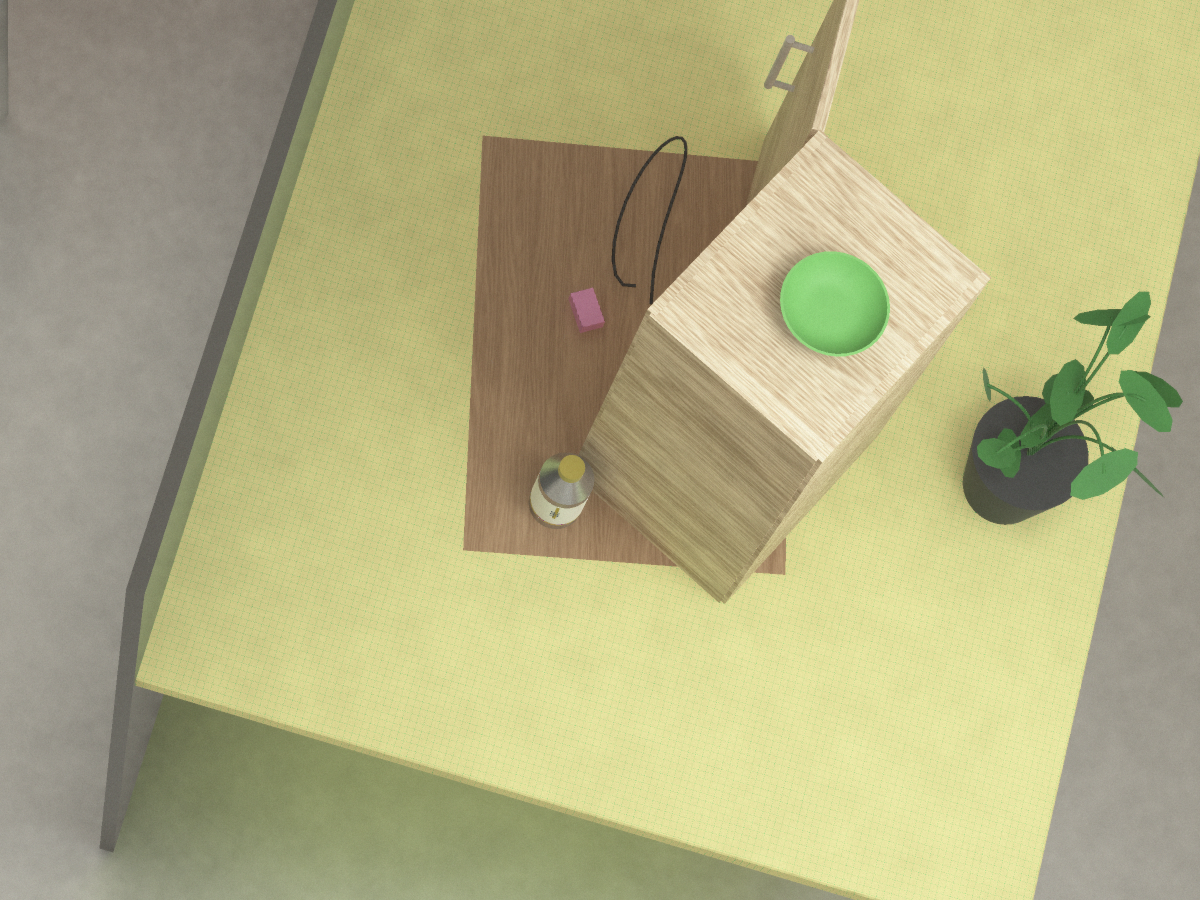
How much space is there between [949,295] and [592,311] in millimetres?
628

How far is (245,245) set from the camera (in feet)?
12.632

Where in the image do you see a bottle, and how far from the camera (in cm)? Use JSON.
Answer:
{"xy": [561, 490], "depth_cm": 411.2}

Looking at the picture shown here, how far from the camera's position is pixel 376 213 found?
4.306 metres

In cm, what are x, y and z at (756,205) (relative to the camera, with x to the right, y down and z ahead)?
(16.7, -26.1, 378.7)

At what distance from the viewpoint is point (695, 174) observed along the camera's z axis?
4.388 meters

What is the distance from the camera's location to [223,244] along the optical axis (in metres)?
5.248

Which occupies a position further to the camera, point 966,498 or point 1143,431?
point 1143,431

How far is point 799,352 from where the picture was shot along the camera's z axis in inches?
147.31

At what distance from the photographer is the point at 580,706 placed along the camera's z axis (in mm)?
4151

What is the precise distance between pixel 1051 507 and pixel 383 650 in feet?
2.638

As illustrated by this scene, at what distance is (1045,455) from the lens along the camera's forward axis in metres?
4.202

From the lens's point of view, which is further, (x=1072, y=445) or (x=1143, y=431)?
(x=1143, y=431)

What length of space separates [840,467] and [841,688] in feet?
0.915

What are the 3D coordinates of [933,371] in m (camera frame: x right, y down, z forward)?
(0.410, -0.096, 4.354)

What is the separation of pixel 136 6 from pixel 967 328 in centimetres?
159.2

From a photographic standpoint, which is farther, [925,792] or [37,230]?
[37,230]

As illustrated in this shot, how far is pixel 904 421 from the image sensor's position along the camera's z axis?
432.7 centimetres
